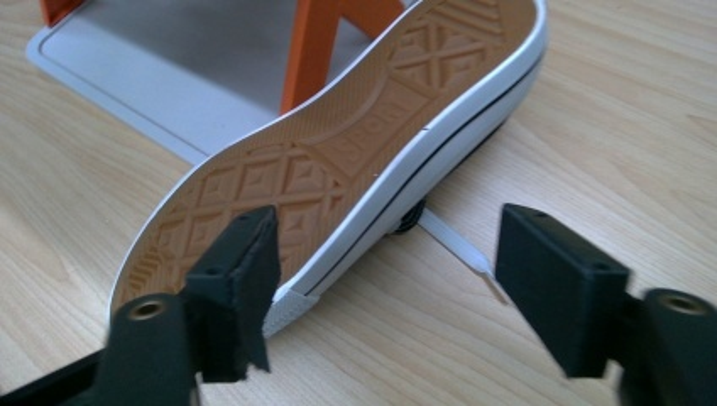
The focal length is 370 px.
In this picture, how far from the camera is the spot at (234,178)? Report lengths in centimeters. Number only.
16.7
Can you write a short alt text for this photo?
A white-edged shoe with a tan sole lies tipped over on a wood-grain surface, with a robot gripper in front of it.
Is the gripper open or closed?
It's open.
From this vantage point, how far off is the spot located at (171,70)? Report lengths in centimeters. Number only.
26.6
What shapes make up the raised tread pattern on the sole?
The tread is mostly made up of diamond shapes, with some ridged lines.
Tell me the distance from the viewpoint to the leaning shoe located at (339,161). Report lengths in centimeters. Number only.
15.2
Which has the lower depth value, the spot at (682,203) or the spot at (697,31)?
spot at (682,203)
